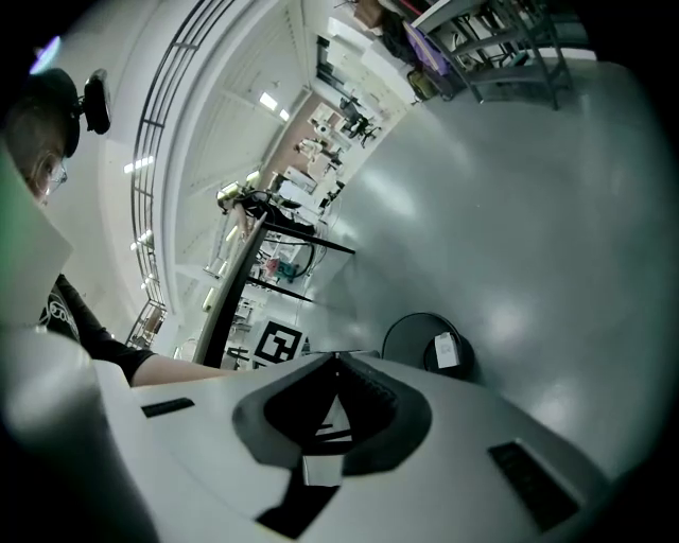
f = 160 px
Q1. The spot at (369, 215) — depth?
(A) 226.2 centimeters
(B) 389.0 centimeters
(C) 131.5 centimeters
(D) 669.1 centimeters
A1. C

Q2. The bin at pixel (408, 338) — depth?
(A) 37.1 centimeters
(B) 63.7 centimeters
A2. B

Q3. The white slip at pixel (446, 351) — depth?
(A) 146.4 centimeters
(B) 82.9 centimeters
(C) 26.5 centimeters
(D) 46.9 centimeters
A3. D

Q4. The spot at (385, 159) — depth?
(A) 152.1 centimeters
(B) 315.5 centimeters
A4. A

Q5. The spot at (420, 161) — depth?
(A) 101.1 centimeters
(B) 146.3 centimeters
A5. A

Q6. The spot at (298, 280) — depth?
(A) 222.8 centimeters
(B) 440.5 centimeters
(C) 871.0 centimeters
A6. A

